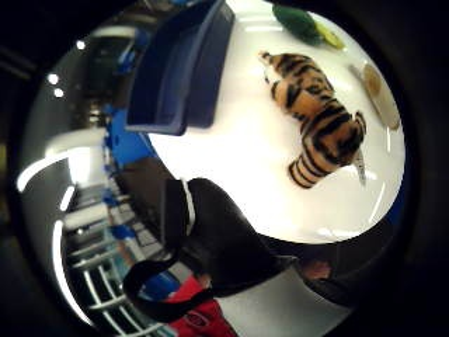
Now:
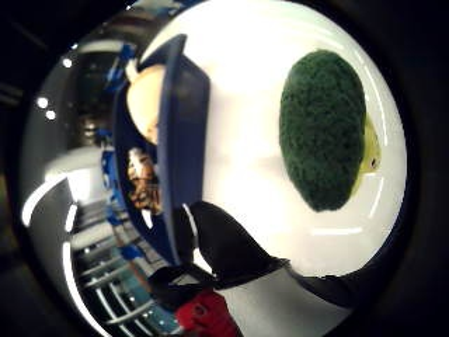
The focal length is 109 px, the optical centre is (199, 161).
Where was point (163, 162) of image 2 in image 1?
moved
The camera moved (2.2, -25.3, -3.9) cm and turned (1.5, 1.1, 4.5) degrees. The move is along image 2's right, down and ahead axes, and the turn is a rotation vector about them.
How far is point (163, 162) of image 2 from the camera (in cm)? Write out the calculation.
Same point in image 1: it moved, so can't triangulate
Depth by eye ≈ 11.1 cm
